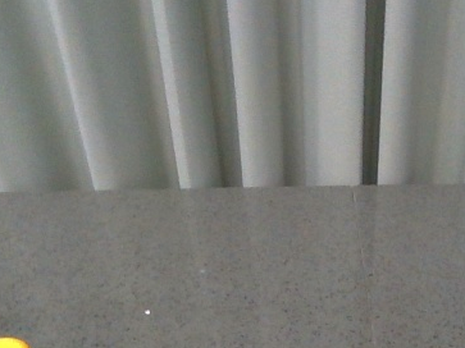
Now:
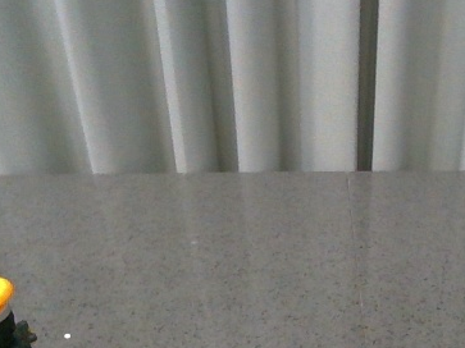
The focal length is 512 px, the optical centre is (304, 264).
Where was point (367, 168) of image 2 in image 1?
[372, 180]
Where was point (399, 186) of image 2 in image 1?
[405, 201]
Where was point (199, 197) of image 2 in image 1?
[204, 217]
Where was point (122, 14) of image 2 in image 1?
[121, 29]
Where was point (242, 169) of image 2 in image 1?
[246, 184]
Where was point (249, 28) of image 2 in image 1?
[252, 43]
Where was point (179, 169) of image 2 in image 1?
[183, 184]
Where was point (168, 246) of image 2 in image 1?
[176, 274]
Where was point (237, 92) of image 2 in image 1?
[241, 107]
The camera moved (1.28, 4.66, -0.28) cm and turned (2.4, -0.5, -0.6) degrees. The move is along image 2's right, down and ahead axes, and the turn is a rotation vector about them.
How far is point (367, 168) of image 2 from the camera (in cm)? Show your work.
In image 1: (372, 180)
Lens distortion: small
Without the rotation = (372, 180) rotated by (-2.4, 0.5, 0.6) degrees = (377, 203)
Parallax in y = 203 − 168 = 35 px
Pixels from centre = 203 − 264 = -61 px
Depth = (focal length × move down − pixels from centre × move ahead) ÷ parallax = (512 × 4.66 − (-61) × (-0.28)) ÷ 35 = (2385.92 − 17.08) ÷ 35 = 2368.84 ÷ 35 = 67.7 cm
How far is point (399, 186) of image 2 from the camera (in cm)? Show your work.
In image 1: (405, 201)
Lens distortion: small
Without the rotation = (405, 201) rotated by (-2.4, 0.5, 0.6) degrees = (410, 224)
Parallax in y = 224 − 186 = 38 px
Pixels from centre = 224 − 264 = -40 px
Depth = (focal length × move down − pixels from centre × move ahead) ÷ parallax = (512 × 4.66 − (-40) × (-0.28)) ÷ 38 = (2385.92 − 11.2) ÷ 38 = 2374.72 ÷ 38 = 62.5 cm
